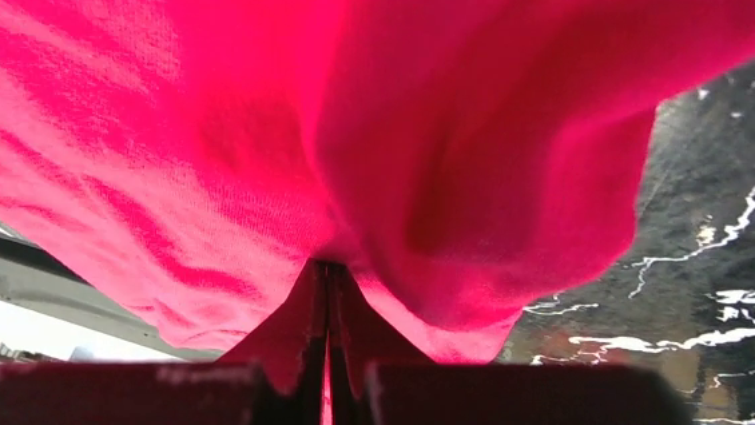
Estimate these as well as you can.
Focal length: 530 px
Is the red fabric at (x=207, y=83) to the gripper's left or to its right? Answer: left
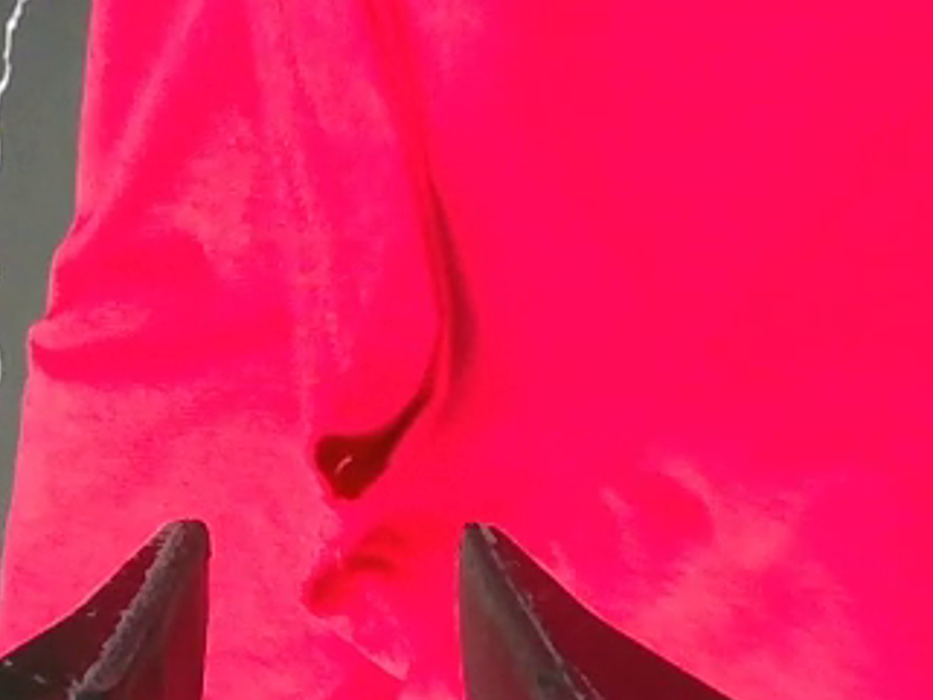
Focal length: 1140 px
Is the red fabric at (x=675, y=129) to the gripper's left or to its right? Answer: right
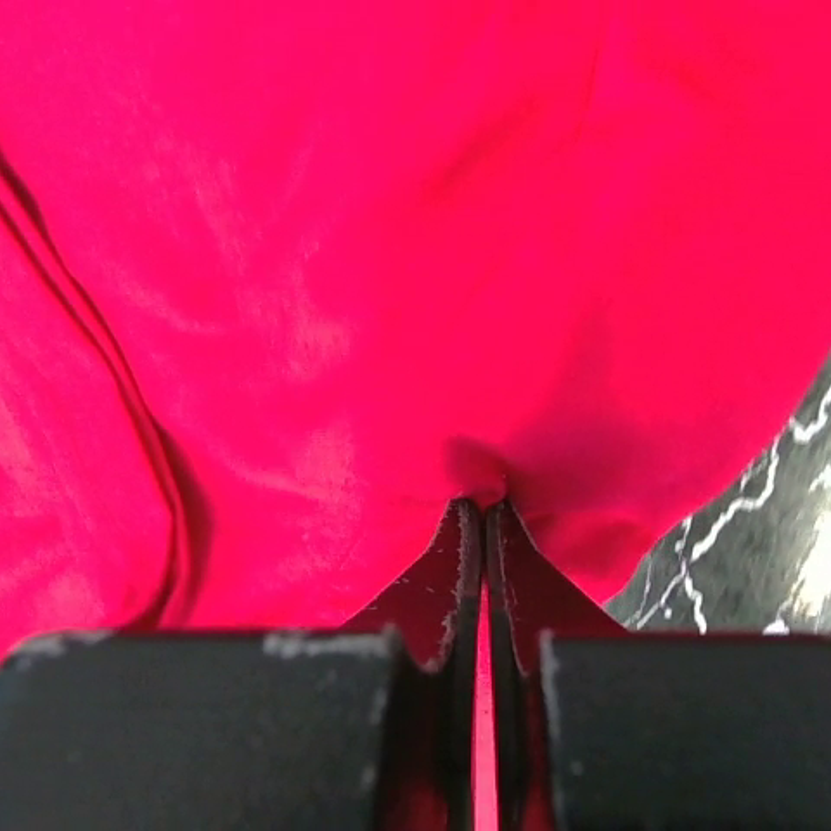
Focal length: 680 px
Is the red fabric at (x=295, y=276) to the gripper's left or to its right? Answer: left
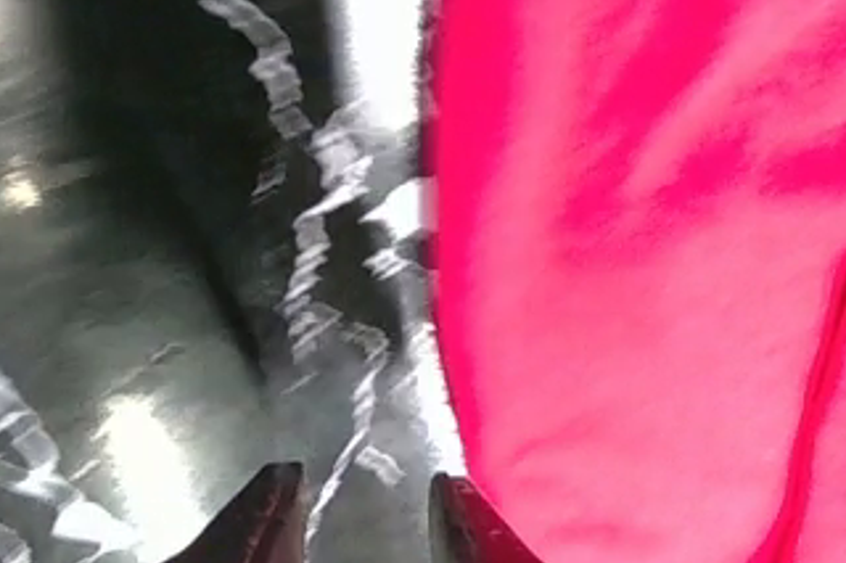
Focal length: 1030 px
Is the red fabric at (x=831, y=56) to the gripper's left or to its right? Answer: right
